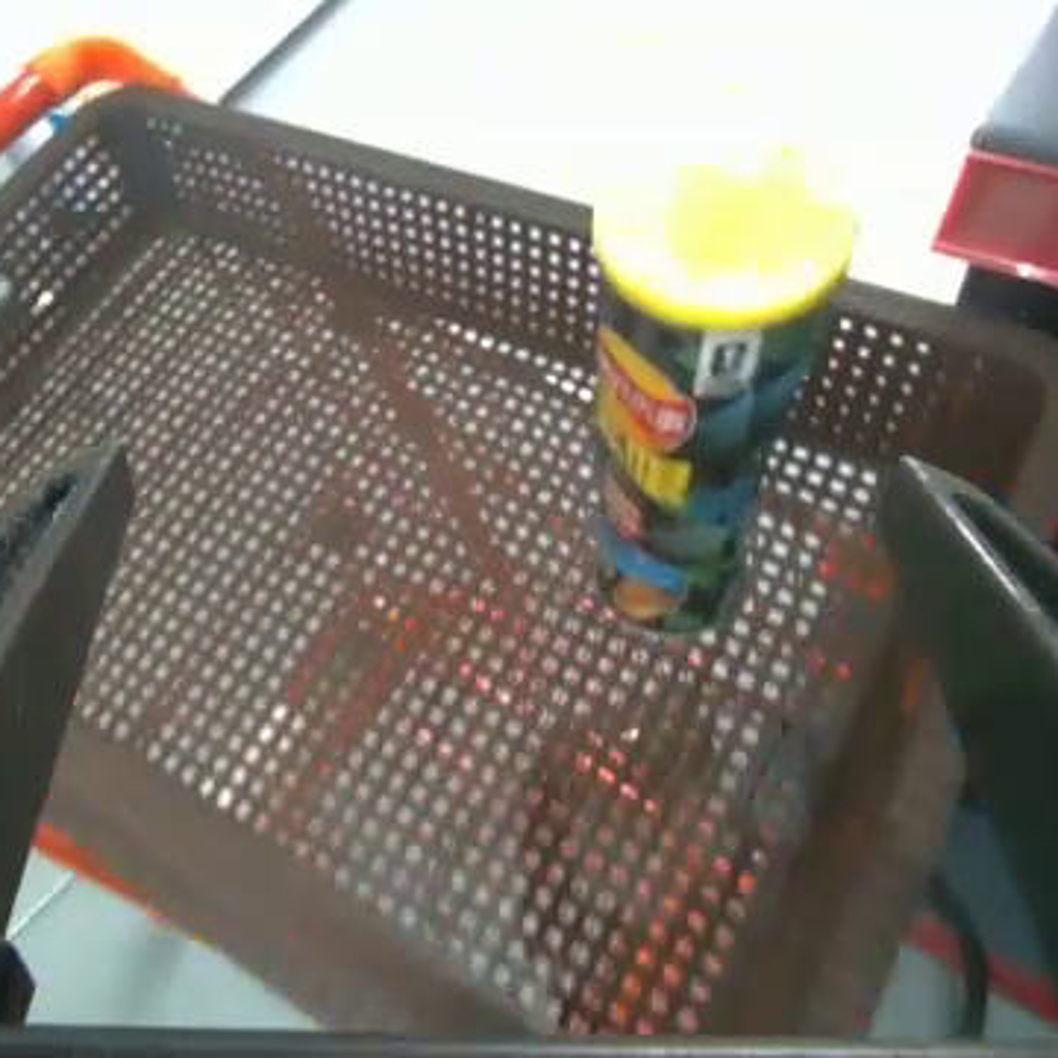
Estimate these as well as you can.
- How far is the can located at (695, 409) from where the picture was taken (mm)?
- 291 mm
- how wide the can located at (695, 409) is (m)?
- 0.062 m
